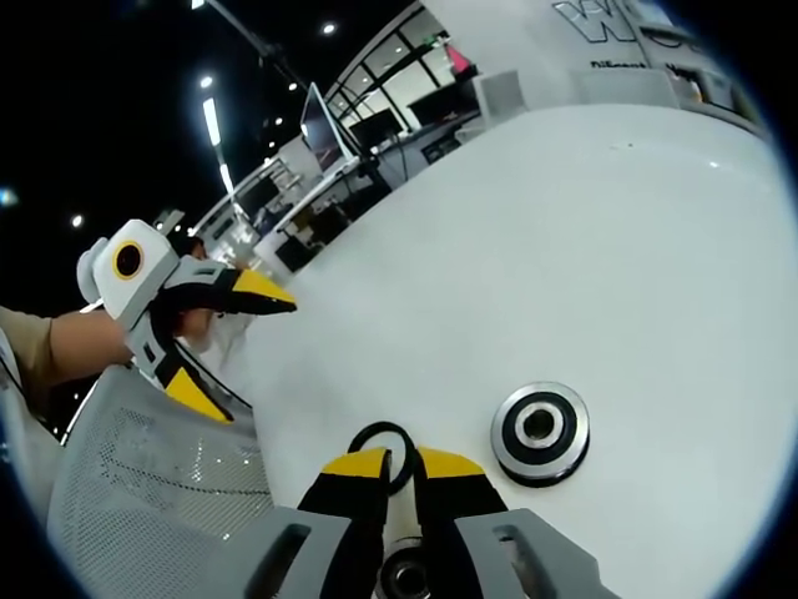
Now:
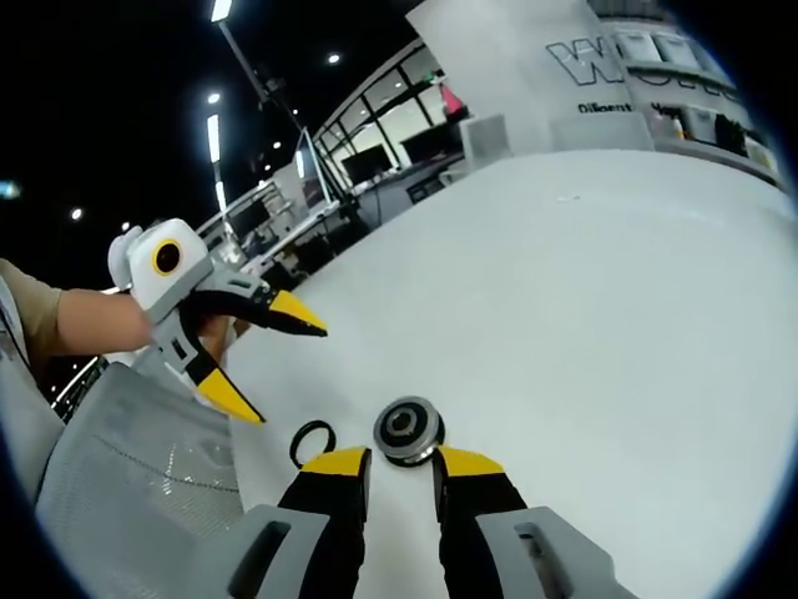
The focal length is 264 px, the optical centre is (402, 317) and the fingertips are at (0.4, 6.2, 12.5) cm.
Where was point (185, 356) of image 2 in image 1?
[154, 359]
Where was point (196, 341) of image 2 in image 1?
[168, 341]
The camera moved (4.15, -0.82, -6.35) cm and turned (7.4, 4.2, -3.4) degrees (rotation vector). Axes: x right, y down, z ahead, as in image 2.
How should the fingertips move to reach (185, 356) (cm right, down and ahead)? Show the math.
In image 1: (154, 359)
Lens distortion: too large to triangulate
Depth by eye ~ 13.8 cm
Right of the camera ~ -15.3 cm
Down from the camera ~ 2.7 cm
From the fingertips = (right, down, depth) - fingertips = (-15.3, 2.7, 13.8) - (0.4, 6.2, 12.5) = (-15.7, -3.5, 1.3) cm
If I closed now, would that point be between the fingertips? no
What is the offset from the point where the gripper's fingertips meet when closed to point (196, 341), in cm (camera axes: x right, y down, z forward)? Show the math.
In image 1: (168, 341)
Lens distortion: too large to triangulate
Depth by eye ~ 15.2 cm
Right of the camera ~ -15.3 cm
Down from the camera ~ 1.8 cm
From the fingertips = (right, down, depth) - fingertips = (-15.3, 1.8, 15.2) - (0.4, 6.2, 12.5) = (-15.7, -4.4, 2.7) cm
If I closed now, would that point be between the fingertips? no
